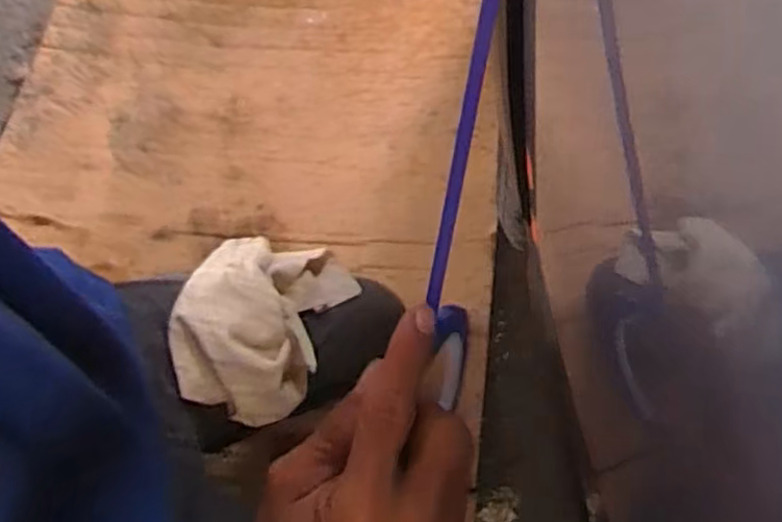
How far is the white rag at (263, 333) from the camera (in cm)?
65.1
